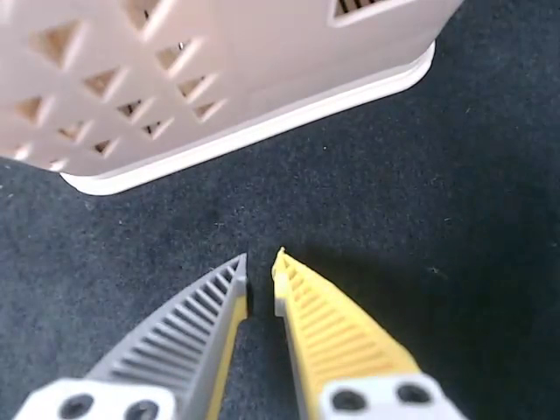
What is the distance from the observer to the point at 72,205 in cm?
14.6

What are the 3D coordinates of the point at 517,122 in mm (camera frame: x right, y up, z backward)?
(90, 30, -145)

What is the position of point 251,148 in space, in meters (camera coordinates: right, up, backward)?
(-0.007, 0.021, -0.146)

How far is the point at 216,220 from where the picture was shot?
143mm

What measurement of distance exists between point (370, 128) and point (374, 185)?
2.1cm

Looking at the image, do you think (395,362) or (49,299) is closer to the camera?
(395,362)

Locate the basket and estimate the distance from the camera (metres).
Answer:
(263, 113), 0.139 metres

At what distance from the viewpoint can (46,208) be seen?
146mm

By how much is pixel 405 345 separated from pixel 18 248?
0.463ft

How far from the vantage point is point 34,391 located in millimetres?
137

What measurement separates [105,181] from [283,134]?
0.219 ft

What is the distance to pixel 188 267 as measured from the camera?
141 mm

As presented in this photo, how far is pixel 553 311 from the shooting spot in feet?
0.447

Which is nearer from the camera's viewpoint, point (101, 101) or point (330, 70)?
point (101, 101)

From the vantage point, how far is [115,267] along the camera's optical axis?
142mm

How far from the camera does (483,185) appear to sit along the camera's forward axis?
0.466ft

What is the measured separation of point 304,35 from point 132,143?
0.204 ft

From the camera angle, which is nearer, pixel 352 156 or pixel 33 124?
pixel 33 124
